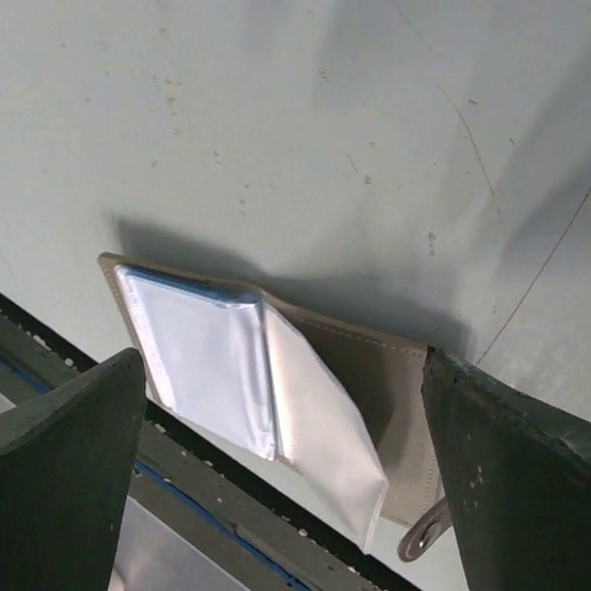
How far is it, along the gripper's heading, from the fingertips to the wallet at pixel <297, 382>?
27 millimeters
